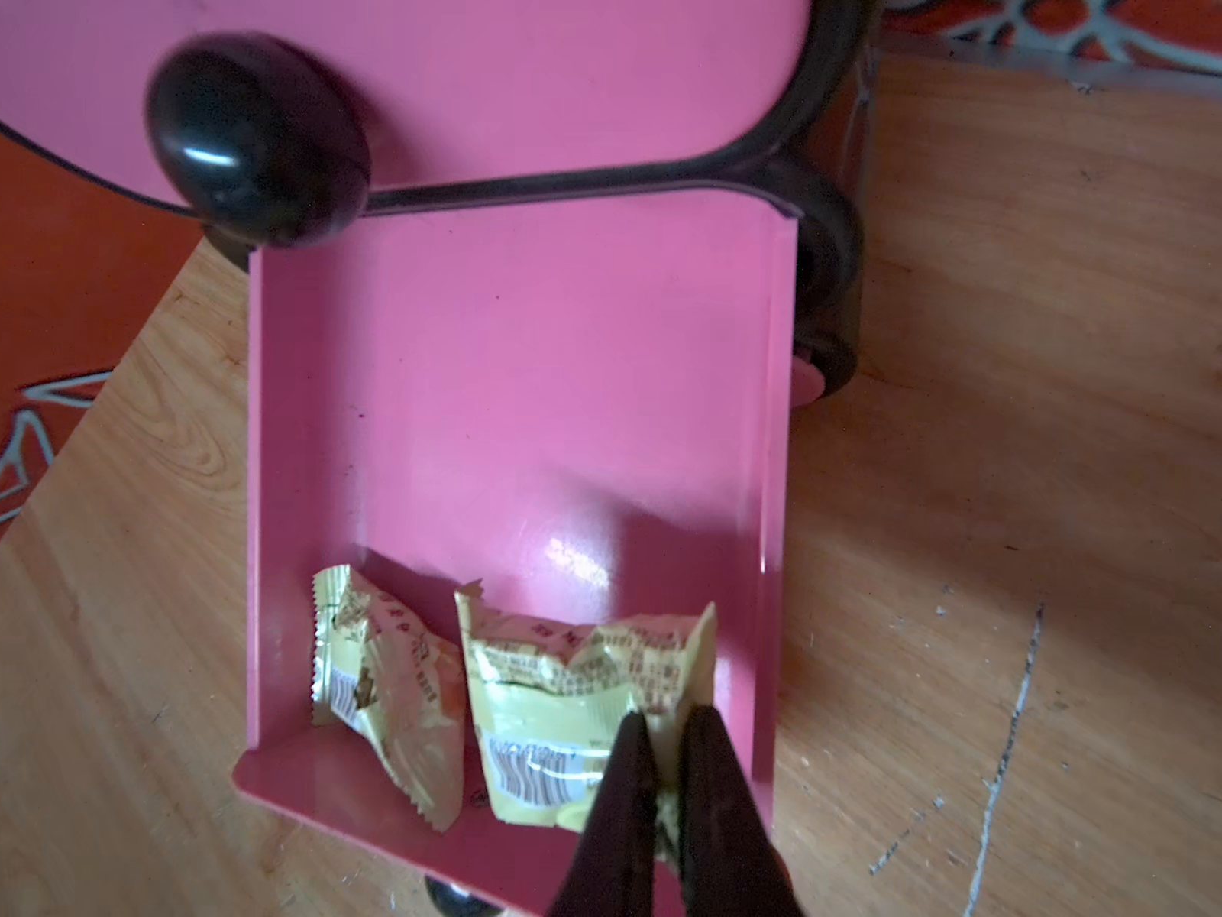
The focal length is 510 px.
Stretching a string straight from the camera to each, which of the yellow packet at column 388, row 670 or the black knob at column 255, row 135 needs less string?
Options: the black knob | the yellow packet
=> the black knob
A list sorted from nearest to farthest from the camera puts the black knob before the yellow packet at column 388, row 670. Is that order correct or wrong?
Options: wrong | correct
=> correct
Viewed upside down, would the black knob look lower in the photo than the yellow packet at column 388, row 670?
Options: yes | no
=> yes
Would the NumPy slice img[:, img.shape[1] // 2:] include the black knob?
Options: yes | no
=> no
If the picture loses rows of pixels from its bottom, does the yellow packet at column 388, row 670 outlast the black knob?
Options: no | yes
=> no
